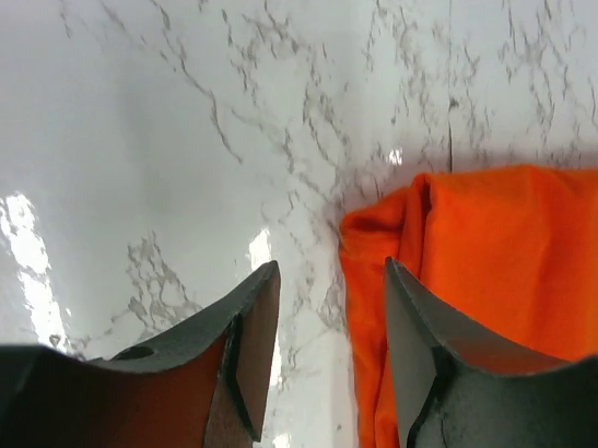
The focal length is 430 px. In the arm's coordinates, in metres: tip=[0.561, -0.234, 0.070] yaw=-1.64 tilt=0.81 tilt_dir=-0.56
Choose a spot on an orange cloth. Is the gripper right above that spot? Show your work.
Orange cloth: pixel (548, 254)
Going straight down, the gripper lands at: (281, 239)
Offset right in the picture ≈ 0.144 m
Offset up in the picture ≈ -0.018 m
Picture right, in the arm's axes = (cos(yaw), sin(yaw)) = (cos(-1.64), sin(-1.64)) = (-0.069, -0.998)
Picture up, in the arm's axes = (-sin(yaw), cos(yaw)) = (0.998, -0.069)
Move = offset right × picture right + offset up × picture up = 0.144 × (-0.069, -0.998) + (-0.018) × (0.998, -0.069) = (-0.028, -0.142) m
New position = tip + move = (0.561, -0.234) + (-0.028, -0.142) = (0.533, -0.376) m
Length of the move = √((-0.028)² + (-0.142)²) = 0.145 m
Lined up (within 0.02 m)? 0.145 ≥ 0.02, so no
